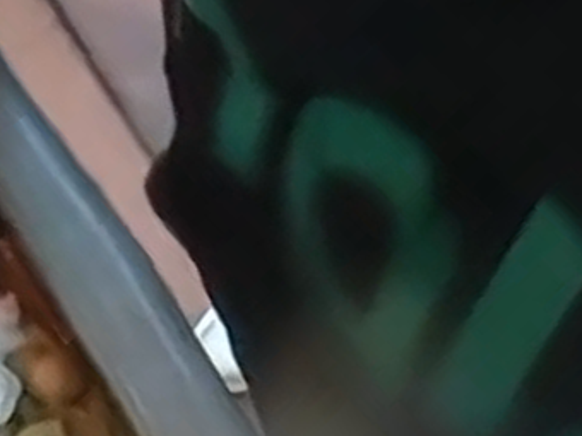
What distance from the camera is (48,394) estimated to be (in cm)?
46.6

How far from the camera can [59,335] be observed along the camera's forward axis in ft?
1.551

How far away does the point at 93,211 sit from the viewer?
354 mm

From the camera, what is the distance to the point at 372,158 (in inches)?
10.69

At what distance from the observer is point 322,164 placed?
28.4 cm
